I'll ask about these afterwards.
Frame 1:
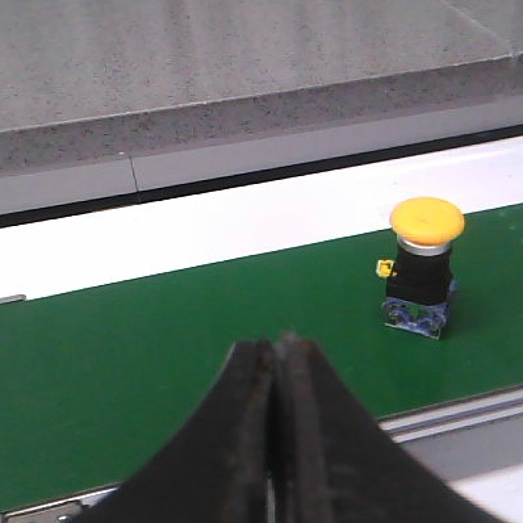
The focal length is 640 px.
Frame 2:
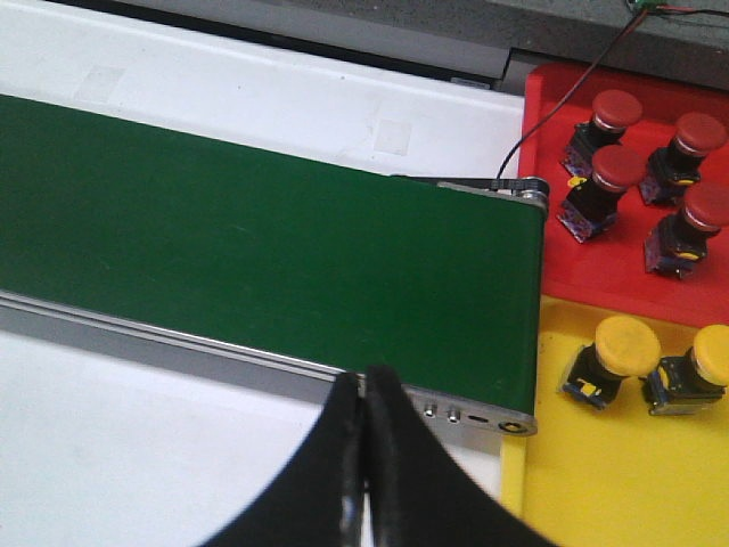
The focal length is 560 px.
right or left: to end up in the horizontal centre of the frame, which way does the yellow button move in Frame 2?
left
